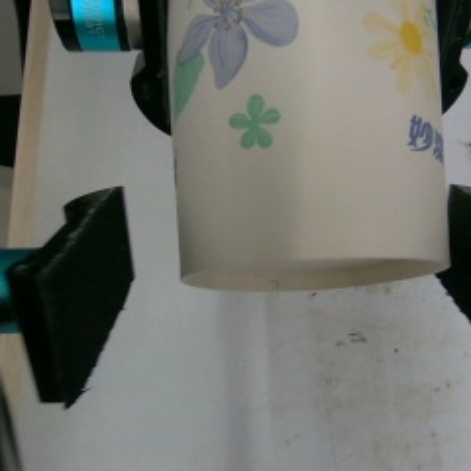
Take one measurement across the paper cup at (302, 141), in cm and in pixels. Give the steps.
True size ≈ 4.6 cm
Opposite edges: (175, 148), (440, 134)
Apparent size = √((440 − 175)² + (148 − 134)²) = 265 px
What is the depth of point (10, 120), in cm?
44.8
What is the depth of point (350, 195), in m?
0.064
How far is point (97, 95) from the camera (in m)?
0.253
